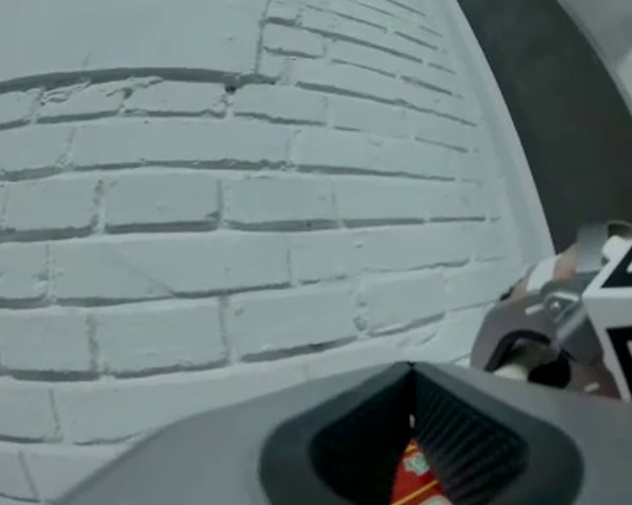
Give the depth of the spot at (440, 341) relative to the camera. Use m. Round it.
0.29 m
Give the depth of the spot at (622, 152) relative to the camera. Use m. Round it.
0.20 m
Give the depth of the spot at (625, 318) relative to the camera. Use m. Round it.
0.06 m
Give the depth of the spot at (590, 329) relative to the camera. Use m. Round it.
0.08 m
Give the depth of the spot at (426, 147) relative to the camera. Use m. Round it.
0.35 m
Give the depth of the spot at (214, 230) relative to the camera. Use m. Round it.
0.26 m
